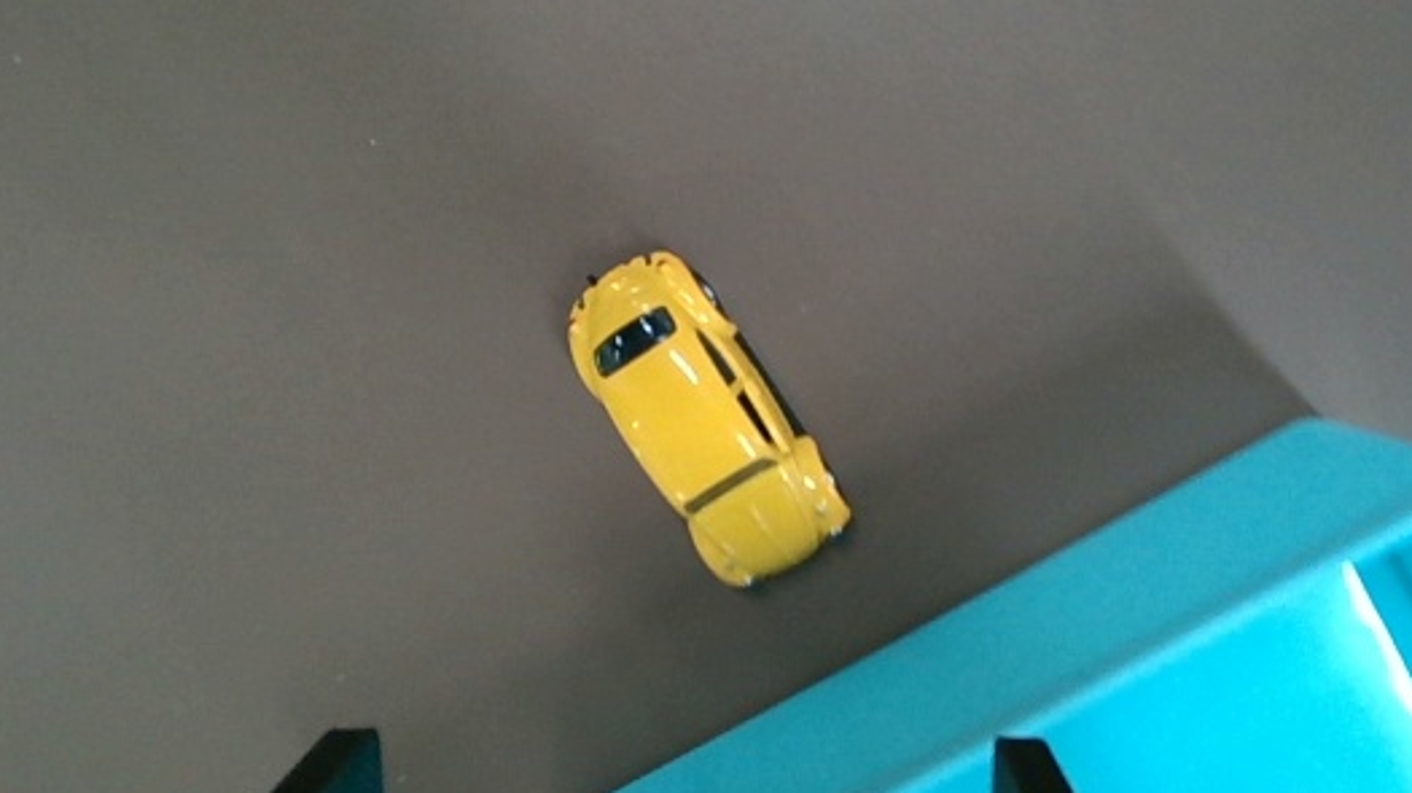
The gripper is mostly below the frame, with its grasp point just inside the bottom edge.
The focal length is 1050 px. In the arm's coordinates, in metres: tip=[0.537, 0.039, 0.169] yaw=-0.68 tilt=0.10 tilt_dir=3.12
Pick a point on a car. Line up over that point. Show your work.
Car: pixel (700, 418)
Where the gripper would land: (760, 495)
Offset right in the picture ≈ -0.017 m
Offset up in the picture ≈ 0.025 m
Picture right, in the arm's axes = (cos(yaw), sin(yaw)) = (cos(-0.68), sin(-0.68)) = (0.778, -0.629)
Picture up, in the arm's axes = (-sin(yaw), cos(yaw)) = (0.629, 0.778)
Move = offset right * picture right + offset up * picture up = -0.017 * (0.778, -0.629) + 0.025 * (0.629, 0.778) = (0.002, 0.030) m
New position = tip + move = (0.537, 0.039) + (0.002, 0.030) = (0.539, 0.069) m
Length of the move = sqrt(0.002^2 + 0.030^2) = 0.030 m
Already lined up (within 0.02 m)? 0.030 >= 0.02, so no
